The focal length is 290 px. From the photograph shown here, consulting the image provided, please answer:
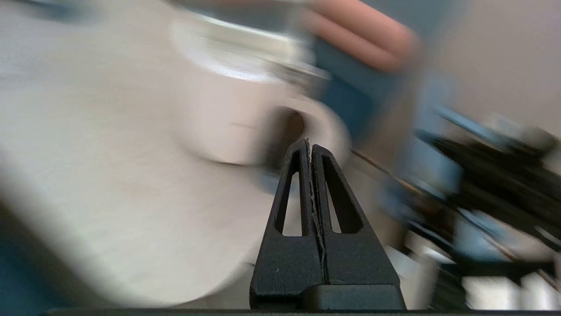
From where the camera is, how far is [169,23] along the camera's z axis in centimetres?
94.1

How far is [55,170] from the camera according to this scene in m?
0.549

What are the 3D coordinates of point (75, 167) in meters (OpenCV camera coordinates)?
(-0.408, 0.009, 0.563)

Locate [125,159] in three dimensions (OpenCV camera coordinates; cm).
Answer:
(-32.7, -0.7, 59.8)

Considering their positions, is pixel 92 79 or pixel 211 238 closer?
pixel 211 238

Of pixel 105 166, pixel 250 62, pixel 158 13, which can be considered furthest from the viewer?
pixel 158 13

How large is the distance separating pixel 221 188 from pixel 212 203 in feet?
0.136

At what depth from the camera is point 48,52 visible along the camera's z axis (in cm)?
74.5

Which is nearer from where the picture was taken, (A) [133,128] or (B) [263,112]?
(B) [263,112]

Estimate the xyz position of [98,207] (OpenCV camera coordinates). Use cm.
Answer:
(-33.5, 8.3, 52.3)

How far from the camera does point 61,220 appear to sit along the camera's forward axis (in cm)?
49.7

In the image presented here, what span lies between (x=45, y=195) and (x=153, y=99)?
31.8 cm

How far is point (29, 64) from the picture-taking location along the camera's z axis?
2.314 feet

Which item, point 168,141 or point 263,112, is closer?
point 263,112

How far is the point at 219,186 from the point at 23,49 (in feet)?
2.129

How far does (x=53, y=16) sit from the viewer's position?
822 millimetres

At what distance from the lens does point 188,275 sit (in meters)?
0.486

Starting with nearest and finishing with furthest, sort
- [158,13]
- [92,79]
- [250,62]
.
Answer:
[250,62] → [92,79] → [158,13]

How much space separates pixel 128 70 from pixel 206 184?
1.398 feet

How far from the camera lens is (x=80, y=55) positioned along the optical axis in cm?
76.2

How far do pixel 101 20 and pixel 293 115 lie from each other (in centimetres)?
75.4

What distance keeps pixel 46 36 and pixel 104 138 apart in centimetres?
43.0

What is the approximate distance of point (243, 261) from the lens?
1.708ft
